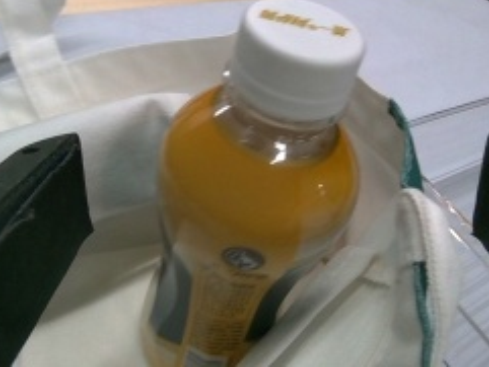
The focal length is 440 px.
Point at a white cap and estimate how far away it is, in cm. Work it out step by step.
Position in the image: (299, 47)
Opposite edges: (237, 42), (353, 78)
Apparent size = √((353 − 237)² + (78 − 42)²) = 121 px
Real size ≈ 2.7 cm
Distance from the camera = focal length × real size ÷ apparent size = 440 × 2.7 ÷ 121 = 9.8 cm
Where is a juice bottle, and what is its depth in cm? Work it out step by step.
Position in the image: (256, 159)
Opposite edges: (159, 174), (357, 195)
Apparent size = √((357 − 159)² + (195 − 174)²) = 199 px
Real size ≈ 5.3 cm
Distance from the camera = focal length × real size ÷ apparent size = 440 × 5.3 ÷ 199 = 11.7 cm
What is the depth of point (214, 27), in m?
0.417
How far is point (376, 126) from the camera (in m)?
0.176
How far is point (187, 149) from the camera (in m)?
0.114
